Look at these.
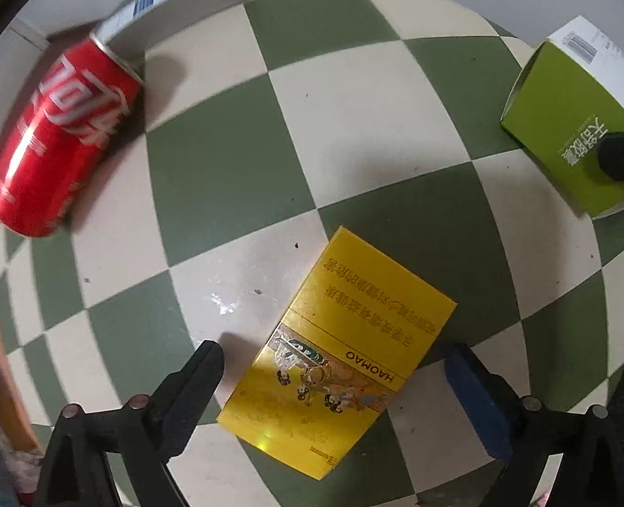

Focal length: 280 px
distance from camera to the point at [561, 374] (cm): 9.5
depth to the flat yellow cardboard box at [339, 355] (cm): 10.1
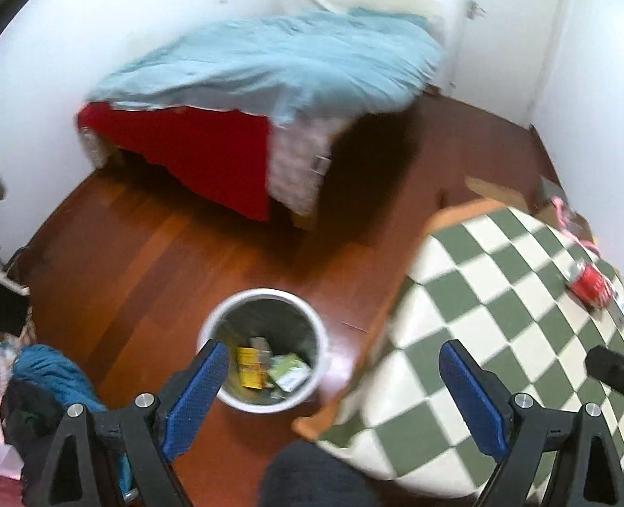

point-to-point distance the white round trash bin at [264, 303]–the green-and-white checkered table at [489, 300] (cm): 43.1
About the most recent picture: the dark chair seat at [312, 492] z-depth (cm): 21.4
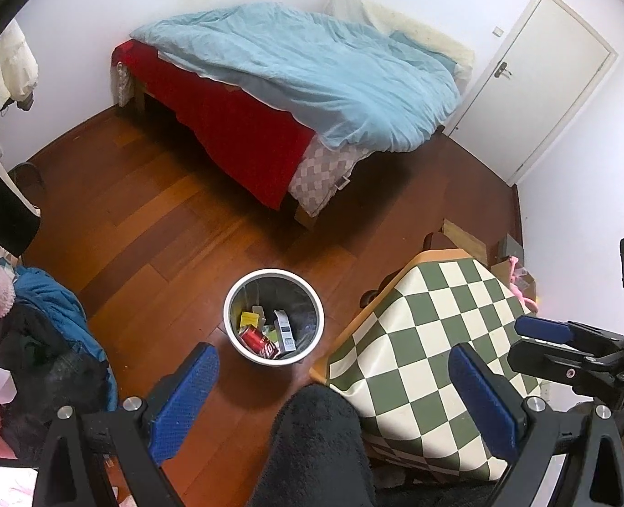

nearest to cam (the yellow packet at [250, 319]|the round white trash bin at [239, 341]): round white trash bin
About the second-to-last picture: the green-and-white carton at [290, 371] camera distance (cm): 61.4
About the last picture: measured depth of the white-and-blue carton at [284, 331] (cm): 77.5
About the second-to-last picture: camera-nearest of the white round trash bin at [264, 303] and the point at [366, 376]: point at [366, 376]
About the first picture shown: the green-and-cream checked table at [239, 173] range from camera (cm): 11.8
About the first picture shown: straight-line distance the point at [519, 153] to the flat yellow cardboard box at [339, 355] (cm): 12.9
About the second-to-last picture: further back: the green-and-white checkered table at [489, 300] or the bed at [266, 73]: bed
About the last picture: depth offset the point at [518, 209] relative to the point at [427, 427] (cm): 151.1
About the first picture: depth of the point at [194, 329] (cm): 11.6
